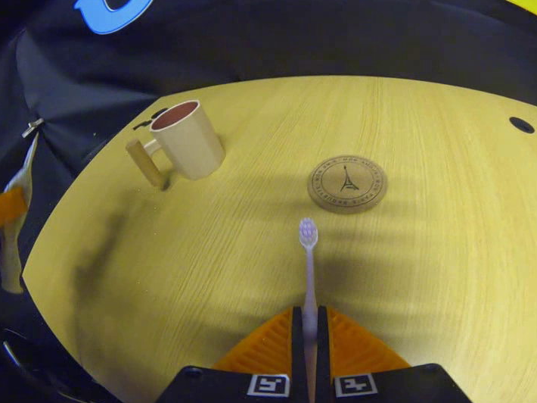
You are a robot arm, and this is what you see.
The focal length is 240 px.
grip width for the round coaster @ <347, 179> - 9.3 cm.
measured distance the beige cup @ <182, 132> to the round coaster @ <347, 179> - 21.4 cm.
